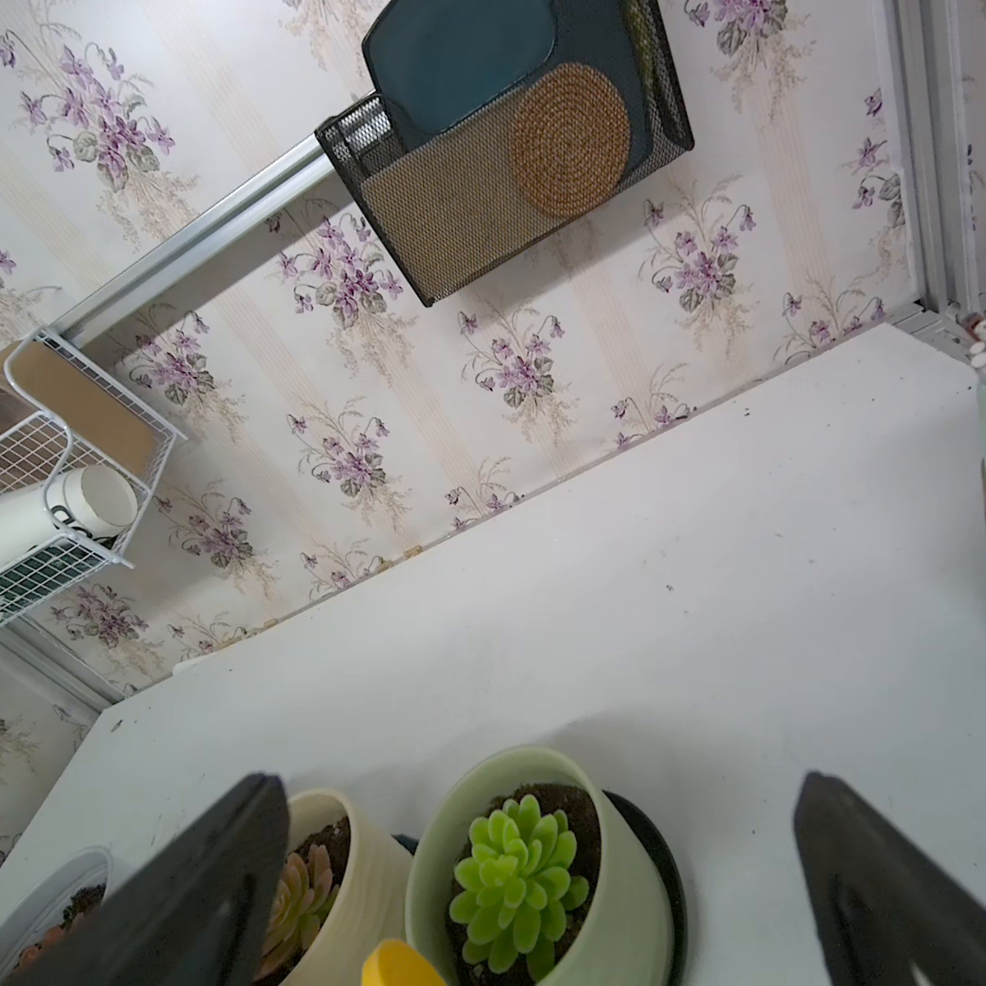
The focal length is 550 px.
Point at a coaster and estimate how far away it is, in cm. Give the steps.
Location: (571, 140)
Endpoints: (512, 132), (628, 148)
Size in pixels = √((628 − 512)² + (148 − 132)²) = 117 px
Actual size ≈ 9.4 cm
Distance = focal length × actual size ÷ size in pixels = 550 × 9.4 ÷ 117 = 44.2 cm
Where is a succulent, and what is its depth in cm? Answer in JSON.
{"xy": [511, 879], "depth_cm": 23.6}
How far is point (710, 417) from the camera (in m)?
0.597
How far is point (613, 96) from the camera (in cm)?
42.7
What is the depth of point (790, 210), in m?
0.567
